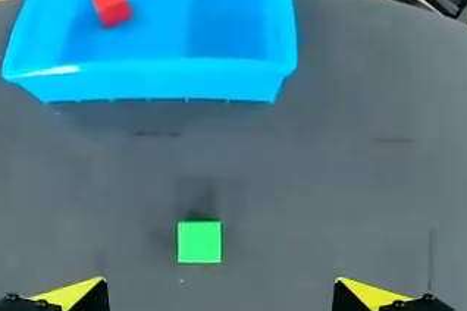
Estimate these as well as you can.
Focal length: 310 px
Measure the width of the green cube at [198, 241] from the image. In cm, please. The green cube at [198, 241]: about 3.2 cm.
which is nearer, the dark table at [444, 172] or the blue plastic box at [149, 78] It looks like the blue plastic box is nearer.
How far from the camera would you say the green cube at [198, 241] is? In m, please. Estimated at 0.211 m.
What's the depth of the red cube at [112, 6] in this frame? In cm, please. Depth: 23.9 cm.
